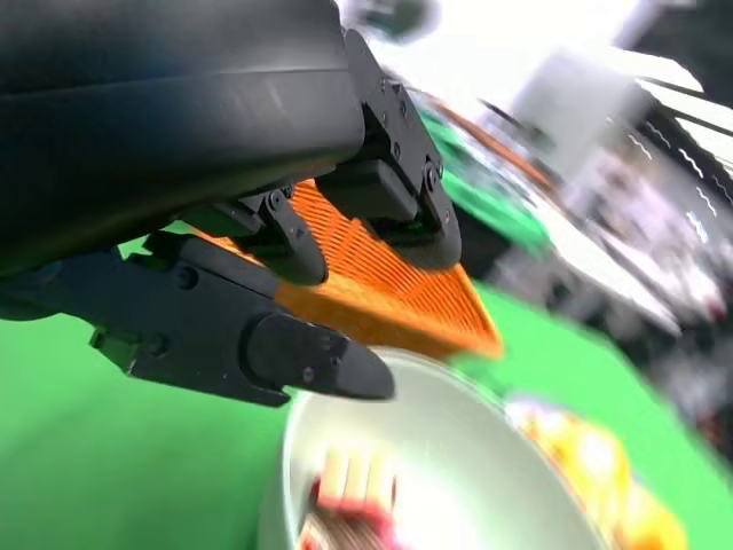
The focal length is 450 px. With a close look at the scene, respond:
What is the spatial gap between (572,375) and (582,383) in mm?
19

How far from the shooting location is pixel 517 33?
1.873 meters

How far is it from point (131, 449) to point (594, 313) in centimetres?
201.3

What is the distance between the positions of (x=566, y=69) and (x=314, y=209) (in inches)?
53.87

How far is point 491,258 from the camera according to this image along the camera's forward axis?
1.076m

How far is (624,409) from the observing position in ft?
2.222

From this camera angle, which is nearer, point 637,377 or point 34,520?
point 34,520

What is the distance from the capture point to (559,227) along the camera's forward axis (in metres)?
1.587

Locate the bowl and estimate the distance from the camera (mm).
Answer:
(458,424), 296 mm

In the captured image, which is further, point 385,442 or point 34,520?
point 385,442

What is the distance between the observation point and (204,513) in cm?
24.3

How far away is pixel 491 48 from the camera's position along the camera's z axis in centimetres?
188.5

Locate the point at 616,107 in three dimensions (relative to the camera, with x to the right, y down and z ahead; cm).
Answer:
(72.2, -50.2, 132.7)

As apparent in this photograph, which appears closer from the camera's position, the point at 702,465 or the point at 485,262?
the point at 702,465

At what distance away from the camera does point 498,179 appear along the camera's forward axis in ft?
3.444

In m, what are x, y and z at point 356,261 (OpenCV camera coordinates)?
(-0.020, -0.016, 0.514)

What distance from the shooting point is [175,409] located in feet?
0.930

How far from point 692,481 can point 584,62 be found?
130.7 centimetres
